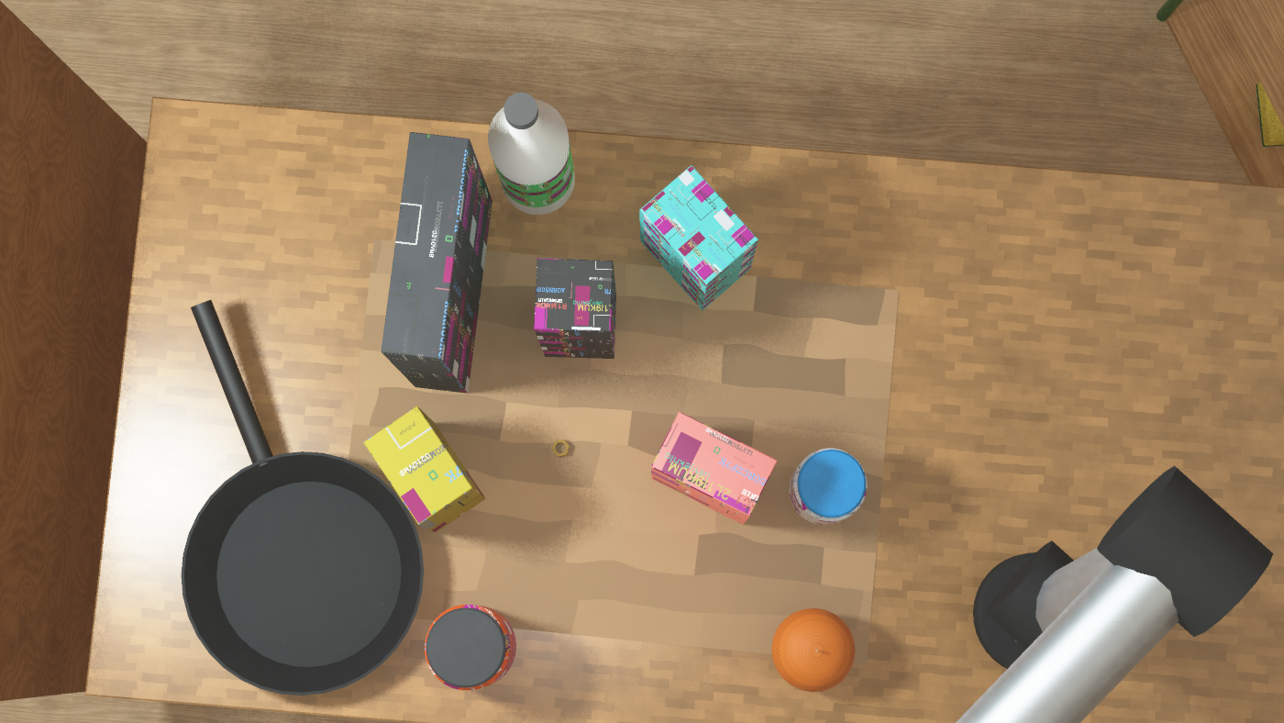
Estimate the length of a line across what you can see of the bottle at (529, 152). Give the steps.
True size ≈ 7.3 cm
Endpoints: (494, 164), (568, 141)
Size in the image = √((568 − 494)² + (164 − 141)²) = 77 px
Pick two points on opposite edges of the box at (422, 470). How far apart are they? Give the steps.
True size ≈ 6.6 cm
Endpoints: (395, 490), (453, 450)
Size in the image = √((453 − 395)² + (490 − 450)²) = 70 px
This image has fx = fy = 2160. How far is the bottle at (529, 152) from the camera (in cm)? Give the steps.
Depth = focal length × true size / size in the image = 2160 × 7.3 / 77 = 204.8 cm
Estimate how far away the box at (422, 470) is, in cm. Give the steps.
Depth = focal length × true size / size in the image = 2160 × 6.6 / 70 = 203.7 cm
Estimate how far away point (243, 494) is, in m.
2.165
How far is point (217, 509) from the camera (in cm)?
215.1
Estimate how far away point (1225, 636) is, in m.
2.163
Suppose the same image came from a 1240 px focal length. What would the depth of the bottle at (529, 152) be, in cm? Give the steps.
Depth = focal length × true size / size in the image = 1240 × 7.3 / 77 = 117.6 cm
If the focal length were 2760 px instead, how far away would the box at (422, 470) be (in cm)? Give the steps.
Depth = focal length × true size / size in the image = 2760 × 6.6 / 70 = 260.2 cm
